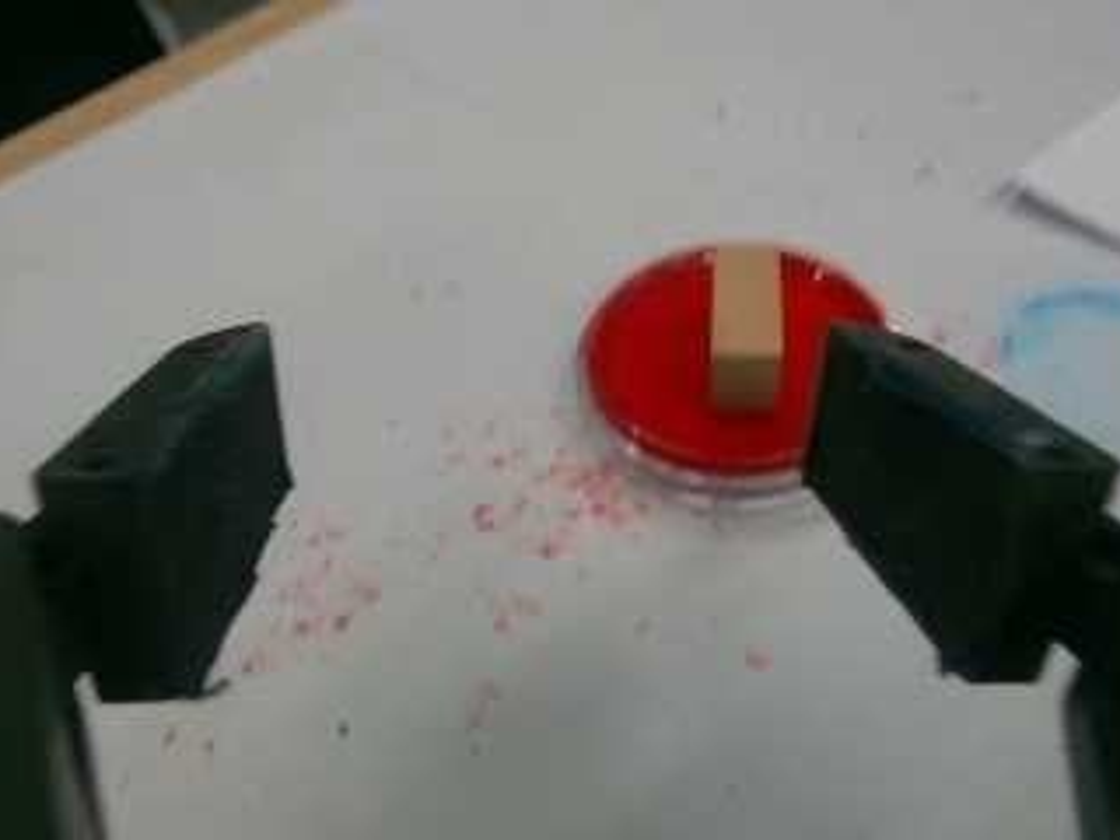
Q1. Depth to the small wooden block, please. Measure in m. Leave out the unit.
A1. 0.169

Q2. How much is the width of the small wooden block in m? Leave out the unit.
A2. 0.015

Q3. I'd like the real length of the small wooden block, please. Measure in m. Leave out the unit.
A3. 0.041

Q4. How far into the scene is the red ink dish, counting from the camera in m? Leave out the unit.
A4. 0.172

